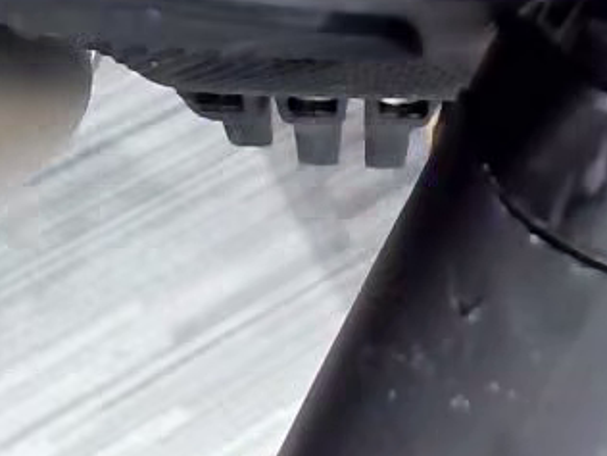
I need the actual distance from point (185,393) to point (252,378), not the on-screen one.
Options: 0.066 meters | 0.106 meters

0.106 meters

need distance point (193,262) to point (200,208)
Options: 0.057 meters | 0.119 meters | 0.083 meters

0.083 meters

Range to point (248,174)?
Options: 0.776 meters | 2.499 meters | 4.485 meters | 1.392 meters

0.776 meters

